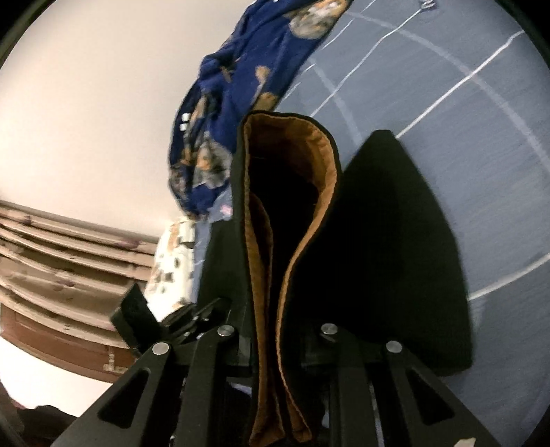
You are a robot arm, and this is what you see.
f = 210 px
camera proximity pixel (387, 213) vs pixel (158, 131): pixel (387, 213)
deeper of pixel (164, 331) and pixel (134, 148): pixel (134, 148)
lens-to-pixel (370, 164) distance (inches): 6
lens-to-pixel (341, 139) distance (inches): 8
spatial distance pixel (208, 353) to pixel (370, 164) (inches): 6
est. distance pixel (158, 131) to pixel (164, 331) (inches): 26
